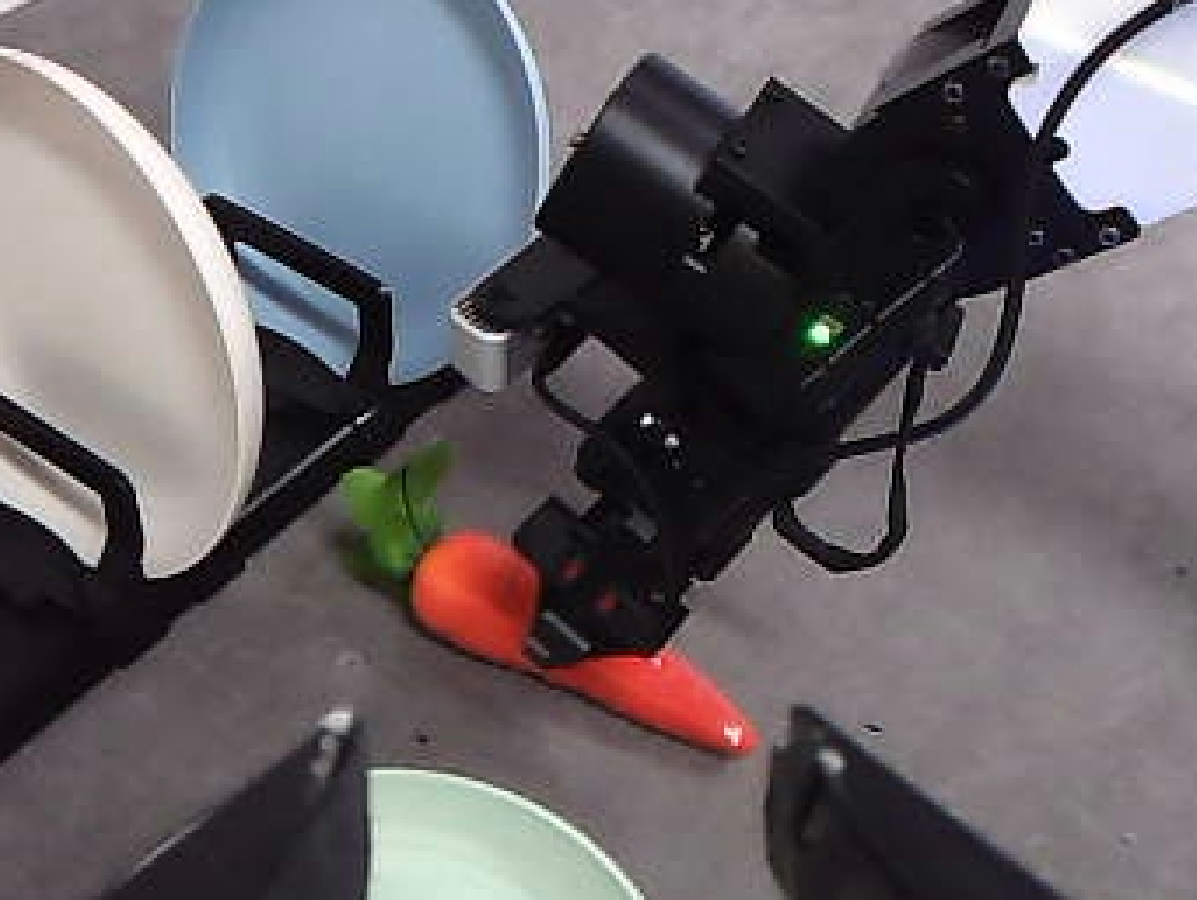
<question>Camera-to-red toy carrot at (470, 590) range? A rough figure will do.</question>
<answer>59 cm</answer>
